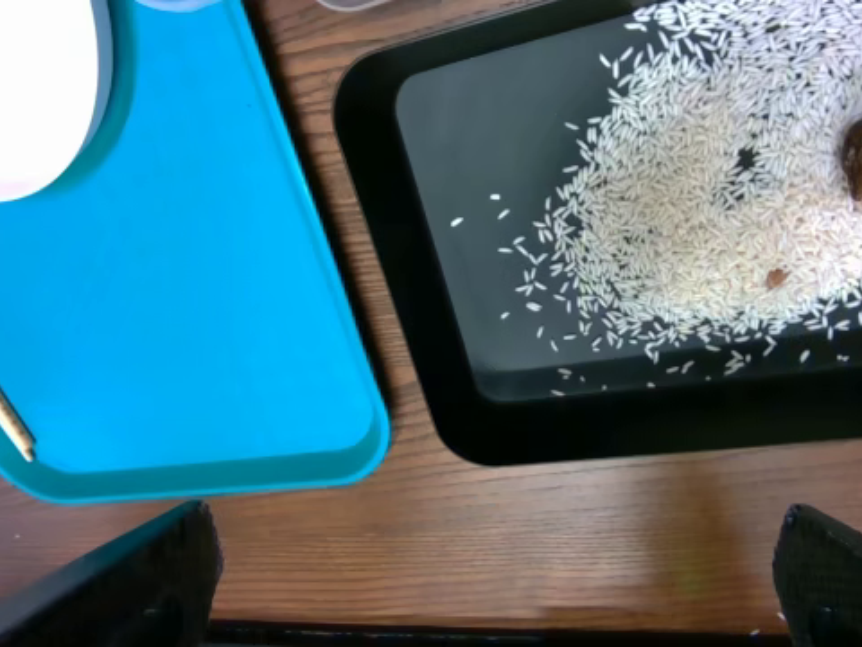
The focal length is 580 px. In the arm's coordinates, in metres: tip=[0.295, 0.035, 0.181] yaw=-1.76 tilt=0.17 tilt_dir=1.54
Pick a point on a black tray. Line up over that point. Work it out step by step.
Black tray: pixel (789, 403)
Spot straight below the gripper: (568, 219)
Gap right in the image ≈ 0.106 m
Gap up in the image ≈ -0.076 m
Image right, in the arm's axes = (cos(yaw), sin(yaw)) = (cos(-1.76), sin(-1.76)) = (-0.188, -0.982)
Image up, in the arm's axes = (-sin(yaw), cos(yaw)) = (0.982, -0.188)
Move = gap right × image right + gap up × image up = 0.106 × (-0.188, -0.982) + (-0.076) × (0.982, -0.188) = (-0.095, -0.090) m
Target = tip + move = (0.295, 0.035) + (-0.095, -0.090) = (0.200, -0.055) m
Distance to move = √((-0.095)² + (-0.090)²) = 0.131 m
Already lined up (within 0.02 m)? 0.131 ≥ 0.02, so no
